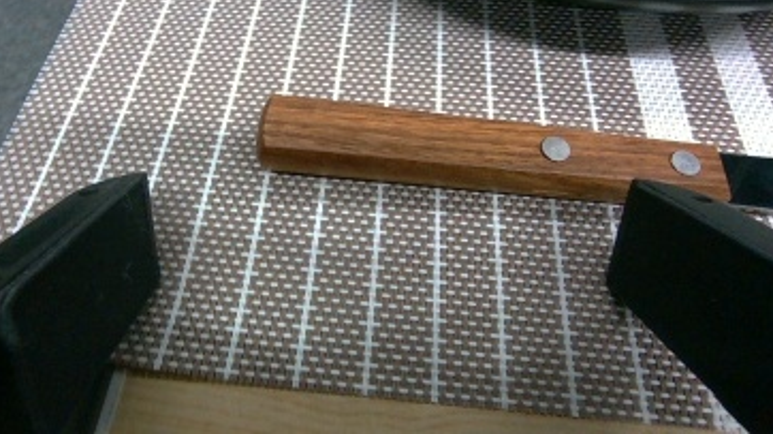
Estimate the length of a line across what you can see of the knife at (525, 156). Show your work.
Real size ≈ 1.4 cm
Edges: (522, 193), (529, 125)
Size in pixels = √((529 − 522)² + (193 − 125)²) = 68 px
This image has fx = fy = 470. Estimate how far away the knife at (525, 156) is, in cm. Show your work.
Depth = focal length × real size / size in pixels = 470 × 1.4 / 68 = 9.7 cm
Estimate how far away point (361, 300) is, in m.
0.093
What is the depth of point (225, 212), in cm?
10.2
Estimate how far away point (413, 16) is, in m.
0.129
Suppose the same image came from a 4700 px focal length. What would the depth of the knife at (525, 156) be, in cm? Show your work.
Depth = focal length × real size / size in pixels = 4700 × 1.4 / 68 = 96.8 cm
